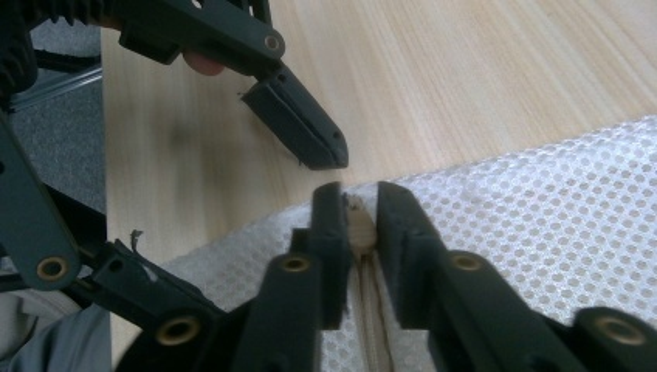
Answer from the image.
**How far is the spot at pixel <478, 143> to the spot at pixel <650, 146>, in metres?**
~0.053 m

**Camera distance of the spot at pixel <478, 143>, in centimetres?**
~12.2 cm

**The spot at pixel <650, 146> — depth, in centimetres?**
~11.0 cm

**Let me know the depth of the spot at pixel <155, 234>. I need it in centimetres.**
~13.8 cm

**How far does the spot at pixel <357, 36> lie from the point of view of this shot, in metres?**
~0.146 m

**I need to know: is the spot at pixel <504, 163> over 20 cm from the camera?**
no

